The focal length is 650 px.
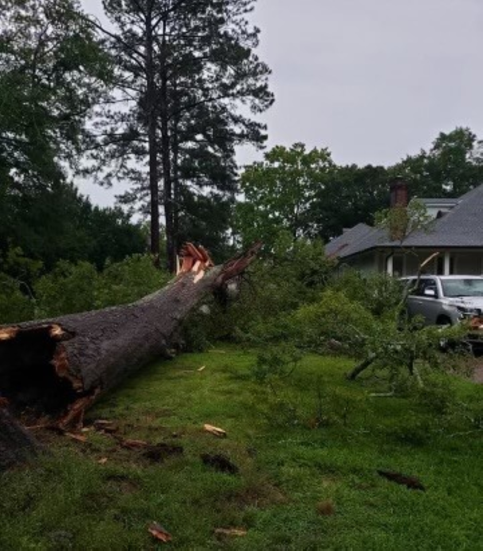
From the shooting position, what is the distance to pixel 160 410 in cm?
561

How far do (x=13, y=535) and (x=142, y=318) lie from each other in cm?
444

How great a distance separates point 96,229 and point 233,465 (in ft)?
122

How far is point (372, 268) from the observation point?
29.6 m

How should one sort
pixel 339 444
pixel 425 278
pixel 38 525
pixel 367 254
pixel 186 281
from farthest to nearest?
1. pixel 367 254
2. pixel 425 278
3. pixel 186 281
4. pixel 339 444
5. pixel 38 525

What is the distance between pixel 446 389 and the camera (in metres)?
5.40

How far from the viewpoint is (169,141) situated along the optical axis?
86.1 feet

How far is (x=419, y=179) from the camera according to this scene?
53531 mm

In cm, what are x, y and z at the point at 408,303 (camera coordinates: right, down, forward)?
(367, 61, 1424)

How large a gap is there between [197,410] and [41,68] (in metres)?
13.2

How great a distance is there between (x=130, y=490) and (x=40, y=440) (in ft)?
3.70

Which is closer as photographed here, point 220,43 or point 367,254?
point 220,43

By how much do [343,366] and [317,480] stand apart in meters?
3.98

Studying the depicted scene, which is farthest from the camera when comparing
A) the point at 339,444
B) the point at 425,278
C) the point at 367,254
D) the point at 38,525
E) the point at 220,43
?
the point at 367,254

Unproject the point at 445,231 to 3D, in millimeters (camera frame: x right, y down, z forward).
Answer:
(7970, -1733, 25406)

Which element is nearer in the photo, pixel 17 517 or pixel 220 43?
pixel 17 517

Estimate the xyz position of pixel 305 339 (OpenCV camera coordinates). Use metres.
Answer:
(0.59, 0.59, 5.96)

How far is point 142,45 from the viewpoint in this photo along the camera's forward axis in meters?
23.7

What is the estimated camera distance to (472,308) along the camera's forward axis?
1199 centimetres

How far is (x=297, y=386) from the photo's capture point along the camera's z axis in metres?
6.62

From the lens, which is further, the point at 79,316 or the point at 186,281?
the point at 186,281

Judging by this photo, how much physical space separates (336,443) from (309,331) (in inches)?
52.1

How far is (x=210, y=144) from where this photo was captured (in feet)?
87.2
